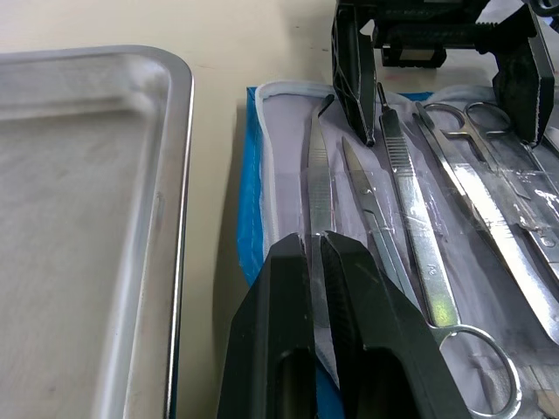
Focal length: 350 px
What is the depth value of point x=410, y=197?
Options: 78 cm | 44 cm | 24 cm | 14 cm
14 cm
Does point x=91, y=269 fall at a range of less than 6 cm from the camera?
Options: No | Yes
No
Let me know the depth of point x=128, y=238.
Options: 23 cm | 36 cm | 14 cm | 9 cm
14 cm
